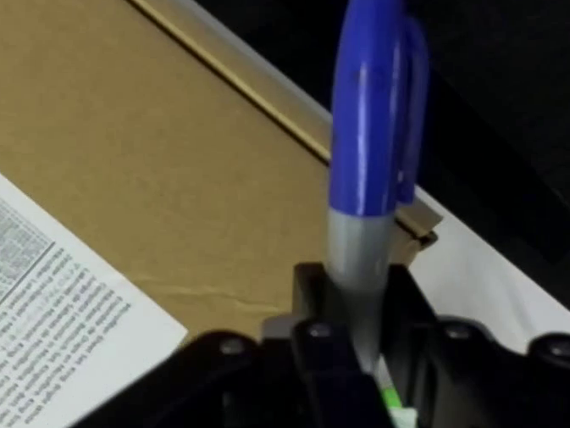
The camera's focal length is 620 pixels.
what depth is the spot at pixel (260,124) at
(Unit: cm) 21.2 cm
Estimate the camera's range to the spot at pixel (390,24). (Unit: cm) 14.2 cm
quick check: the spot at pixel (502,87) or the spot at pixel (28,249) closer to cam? the spot at pixel (28,249)
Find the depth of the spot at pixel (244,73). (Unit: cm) 21.3 cm
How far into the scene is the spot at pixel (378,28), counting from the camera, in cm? 14.2 cm
